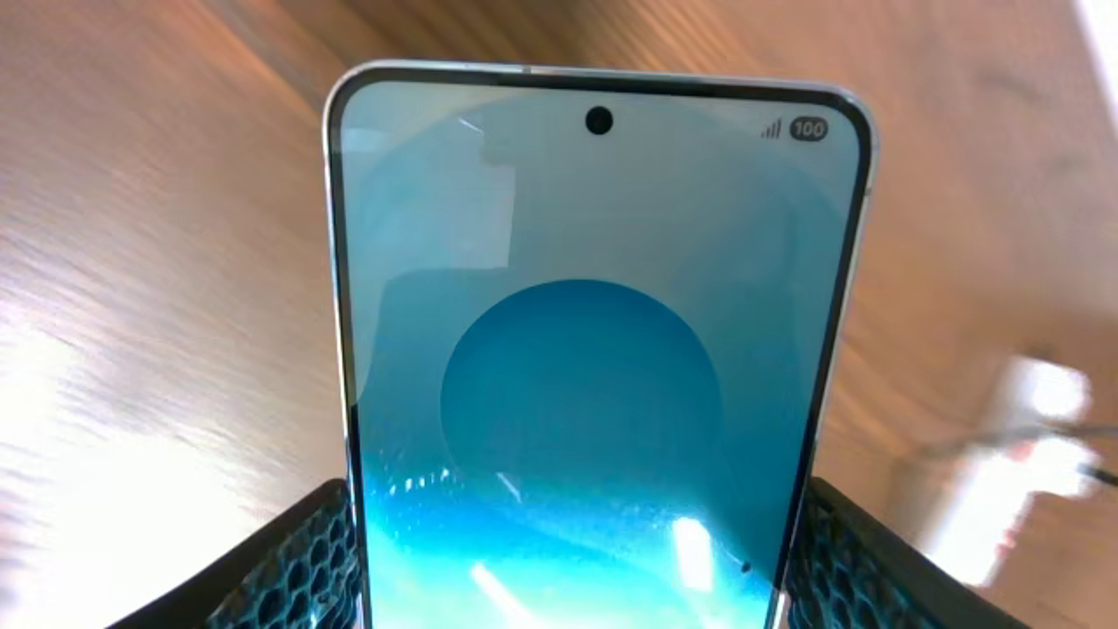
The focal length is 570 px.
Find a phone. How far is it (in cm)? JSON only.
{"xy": [596, 221], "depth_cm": 7.3}
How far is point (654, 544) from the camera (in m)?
0.085
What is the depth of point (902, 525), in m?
0.474
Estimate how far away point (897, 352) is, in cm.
39.8
